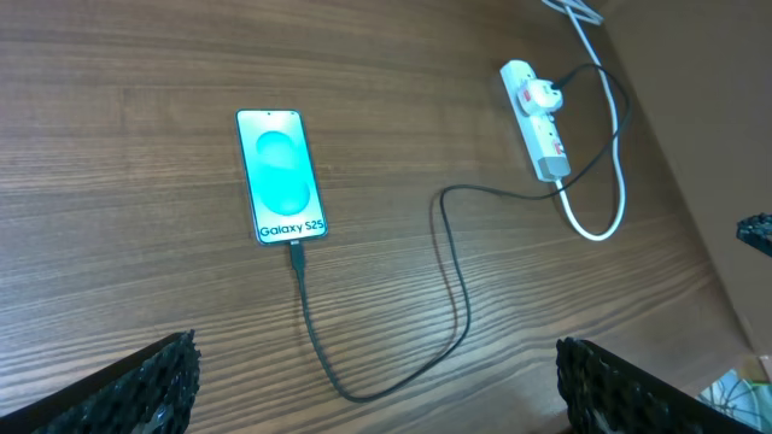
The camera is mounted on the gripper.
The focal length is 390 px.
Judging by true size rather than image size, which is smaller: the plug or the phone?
The plug.
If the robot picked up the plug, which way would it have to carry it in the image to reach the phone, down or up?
Down.
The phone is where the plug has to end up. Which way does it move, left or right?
Left.
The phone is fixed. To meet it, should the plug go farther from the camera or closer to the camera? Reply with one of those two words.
Closer.
